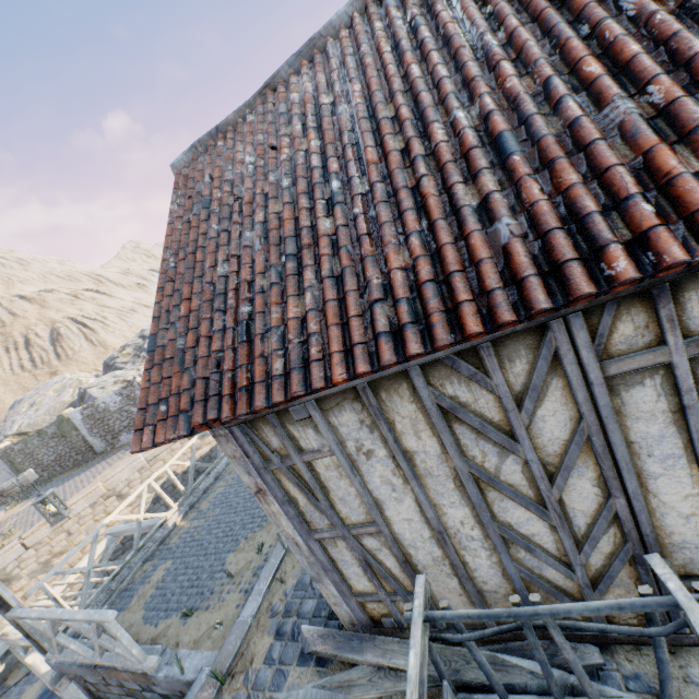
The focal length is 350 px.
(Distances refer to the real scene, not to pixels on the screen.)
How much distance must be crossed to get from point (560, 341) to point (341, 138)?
2.69m

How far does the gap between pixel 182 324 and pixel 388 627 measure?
3.83 m

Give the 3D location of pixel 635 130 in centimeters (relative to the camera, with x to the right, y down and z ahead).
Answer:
(153, -117, 187)

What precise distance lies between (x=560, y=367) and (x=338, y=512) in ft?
7.37

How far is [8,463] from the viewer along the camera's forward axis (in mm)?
22344

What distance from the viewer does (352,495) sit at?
10.0ft

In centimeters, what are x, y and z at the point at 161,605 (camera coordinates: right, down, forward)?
(-320, 436, 595)

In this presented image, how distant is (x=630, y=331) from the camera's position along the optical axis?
1.92 m

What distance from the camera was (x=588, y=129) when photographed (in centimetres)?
201

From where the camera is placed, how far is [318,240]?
3.00 m

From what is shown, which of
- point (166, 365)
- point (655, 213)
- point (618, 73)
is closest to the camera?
point (655, 213)

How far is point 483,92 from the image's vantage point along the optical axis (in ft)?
8.29

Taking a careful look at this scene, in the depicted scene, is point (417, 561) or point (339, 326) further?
point (417, 561)

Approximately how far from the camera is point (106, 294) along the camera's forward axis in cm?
6400

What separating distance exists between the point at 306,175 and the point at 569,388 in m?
2.98

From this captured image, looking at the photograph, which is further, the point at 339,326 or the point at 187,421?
the point at 187,421

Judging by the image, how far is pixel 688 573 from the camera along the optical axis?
2420 mm

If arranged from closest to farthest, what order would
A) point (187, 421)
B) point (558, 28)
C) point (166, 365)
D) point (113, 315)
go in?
1. point (558, 28)
2. point (187, 421)
3. point (166, 365)
4. point (113, 315)

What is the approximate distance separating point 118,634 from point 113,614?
405 mm

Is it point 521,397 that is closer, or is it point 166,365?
point 521,397

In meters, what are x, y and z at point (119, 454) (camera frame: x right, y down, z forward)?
(-12.06, 5.53, 18.33)

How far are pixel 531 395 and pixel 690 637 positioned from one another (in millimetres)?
2313

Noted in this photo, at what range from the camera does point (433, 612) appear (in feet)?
8.79
